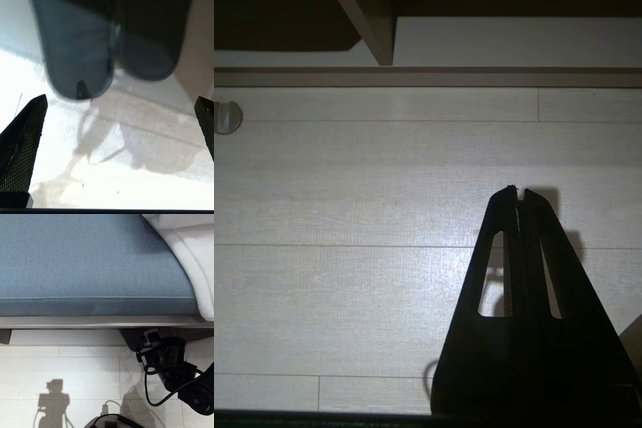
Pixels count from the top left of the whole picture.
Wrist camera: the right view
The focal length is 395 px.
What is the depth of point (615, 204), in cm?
60.7
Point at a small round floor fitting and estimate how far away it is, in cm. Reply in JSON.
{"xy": [224, 117], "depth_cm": 60.9}
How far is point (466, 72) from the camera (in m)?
0.564
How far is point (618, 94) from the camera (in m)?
0.616
